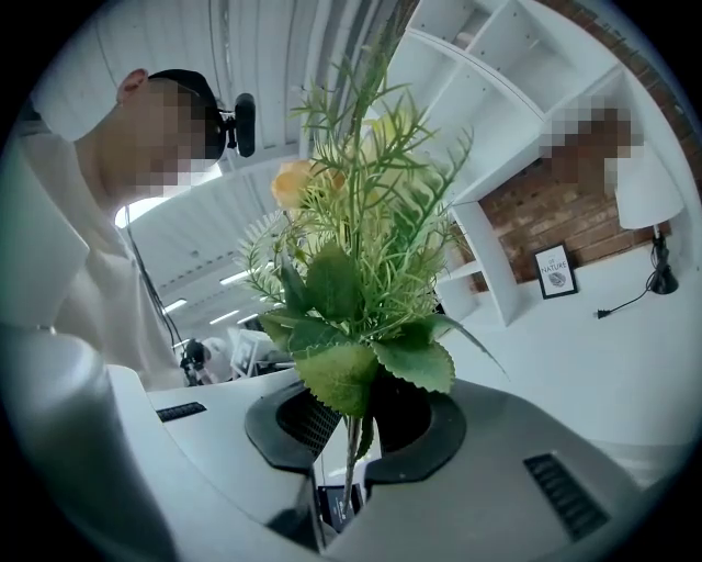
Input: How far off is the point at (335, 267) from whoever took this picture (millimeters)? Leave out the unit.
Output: 84
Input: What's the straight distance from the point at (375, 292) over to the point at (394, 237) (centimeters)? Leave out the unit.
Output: 3.0
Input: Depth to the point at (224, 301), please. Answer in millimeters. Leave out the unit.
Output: 3123
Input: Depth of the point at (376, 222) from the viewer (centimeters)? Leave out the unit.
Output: 8.1
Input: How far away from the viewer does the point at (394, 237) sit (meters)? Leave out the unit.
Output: 0.081
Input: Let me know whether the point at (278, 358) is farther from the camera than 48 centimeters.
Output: nope
